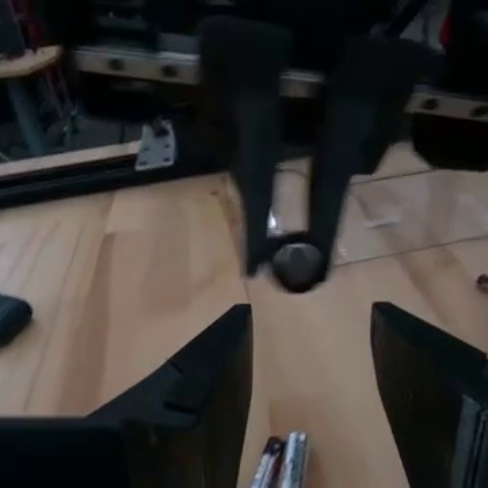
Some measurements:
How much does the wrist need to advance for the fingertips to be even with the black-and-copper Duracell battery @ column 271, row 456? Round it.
Something like 0.09 m.
